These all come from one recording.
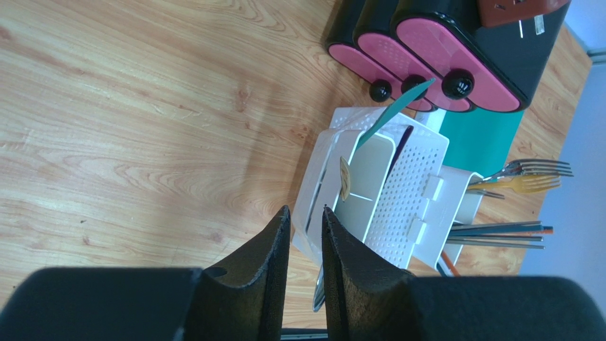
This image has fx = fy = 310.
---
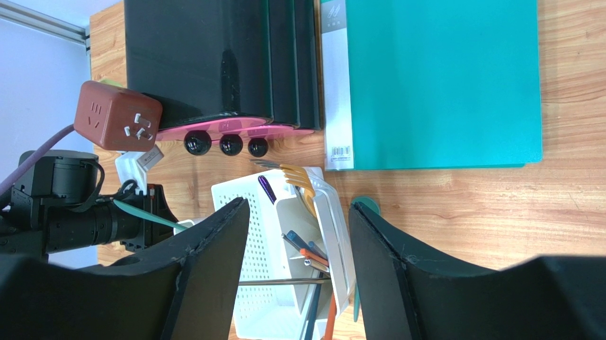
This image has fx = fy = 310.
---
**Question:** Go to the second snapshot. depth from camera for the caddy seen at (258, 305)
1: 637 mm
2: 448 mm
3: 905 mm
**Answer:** 2

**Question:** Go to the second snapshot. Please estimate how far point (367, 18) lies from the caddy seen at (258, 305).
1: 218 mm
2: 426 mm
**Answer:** 2

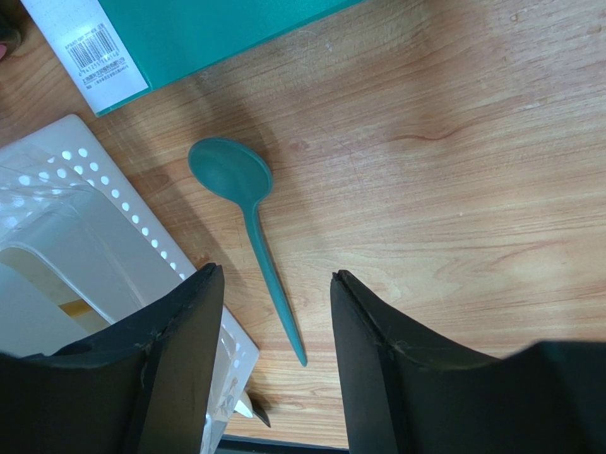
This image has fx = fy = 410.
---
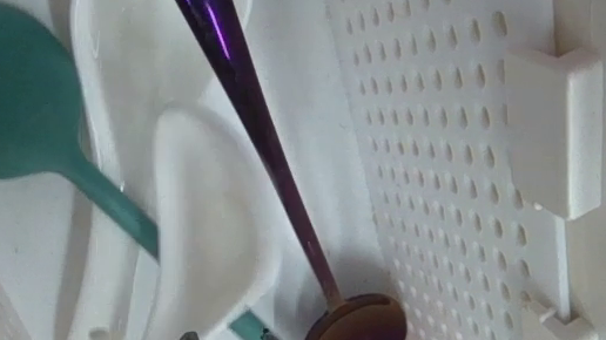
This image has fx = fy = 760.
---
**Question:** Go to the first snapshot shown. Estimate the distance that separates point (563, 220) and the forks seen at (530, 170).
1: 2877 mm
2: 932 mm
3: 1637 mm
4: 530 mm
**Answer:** 4

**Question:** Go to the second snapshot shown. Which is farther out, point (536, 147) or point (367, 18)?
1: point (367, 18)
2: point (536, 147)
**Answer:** 1

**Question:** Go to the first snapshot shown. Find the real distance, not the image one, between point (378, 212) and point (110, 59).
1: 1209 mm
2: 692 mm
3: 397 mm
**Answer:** 3

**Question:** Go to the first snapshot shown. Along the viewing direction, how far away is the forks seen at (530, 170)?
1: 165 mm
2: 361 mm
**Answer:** 2

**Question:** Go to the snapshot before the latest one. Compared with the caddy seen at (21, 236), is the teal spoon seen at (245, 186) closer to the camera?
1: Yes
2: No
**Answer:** 2

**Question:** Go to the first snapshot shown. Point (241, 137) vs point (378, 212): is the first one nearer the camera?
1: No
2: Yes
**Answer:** 2

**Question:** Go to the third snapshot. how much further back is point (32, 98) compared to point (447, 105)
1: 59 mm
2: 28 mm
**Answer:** 1

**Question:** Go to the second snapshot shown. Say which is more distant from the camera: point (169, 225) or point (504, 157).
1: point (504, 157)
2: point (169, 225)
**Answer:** 2

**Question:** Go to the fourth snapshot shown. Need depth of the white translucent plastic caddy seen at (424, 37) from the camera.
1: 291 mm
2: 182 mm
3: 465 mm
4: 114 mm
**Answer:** 2

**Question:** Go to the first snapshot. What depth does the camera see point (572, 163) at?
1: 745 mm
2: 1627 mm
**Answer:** 1

